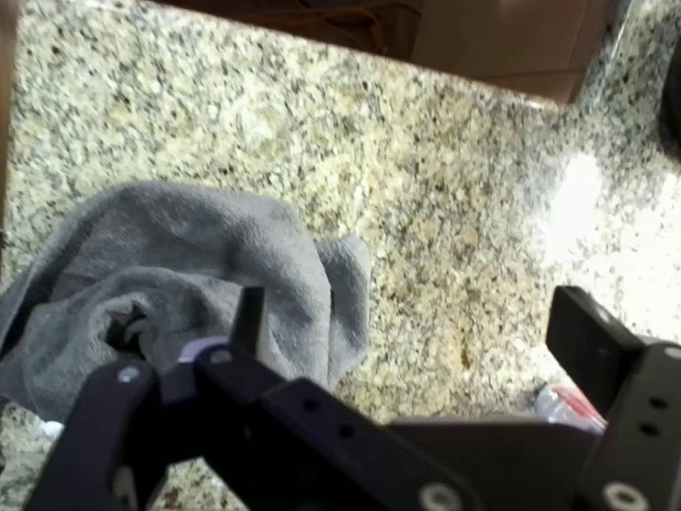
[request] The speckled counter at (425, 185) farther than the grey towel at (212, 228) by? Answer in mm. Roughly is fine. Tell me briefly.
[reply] I'd say 80 millimetres.
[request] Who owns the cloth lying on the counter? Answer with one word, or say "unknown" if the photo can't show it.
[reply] Unknown
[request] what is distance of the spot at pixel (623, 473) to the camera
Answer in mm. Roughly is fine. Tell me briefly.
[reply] About 75 millimetres.
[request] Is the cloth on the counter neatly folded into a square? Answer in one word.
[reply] No
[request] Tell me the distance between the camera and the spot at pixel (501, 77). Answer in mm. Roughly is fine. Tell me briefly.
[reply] It's about 809 millimetres away.
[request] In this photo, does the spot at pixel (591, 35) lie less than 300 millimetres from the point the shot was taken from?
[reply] No
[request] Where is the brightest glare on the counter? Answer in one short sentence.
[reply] The brightest glare is on the right side of the counter.
